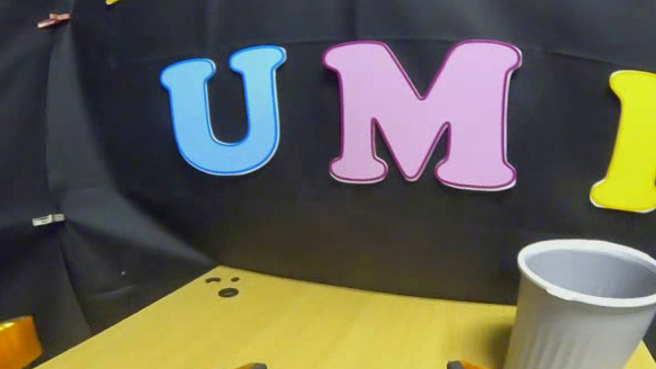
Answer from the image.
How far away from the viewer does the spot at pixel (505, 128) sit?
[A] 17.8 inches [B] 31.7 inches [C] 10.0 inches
A
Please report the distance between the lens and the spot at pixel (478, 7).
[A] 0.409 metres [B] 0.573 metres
A
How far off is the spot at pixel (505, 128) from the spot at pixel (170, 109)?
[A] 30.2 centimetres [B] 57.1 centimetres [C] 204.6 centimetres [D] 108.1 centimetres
B
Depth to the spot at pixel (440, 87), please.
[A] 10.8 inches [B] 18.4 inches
B
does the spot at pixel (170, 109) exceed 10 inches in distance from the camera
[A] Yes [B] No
A
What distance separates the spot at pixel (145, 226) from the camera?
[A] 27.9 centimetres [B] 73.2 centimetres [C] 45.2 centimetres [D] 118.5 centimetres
B
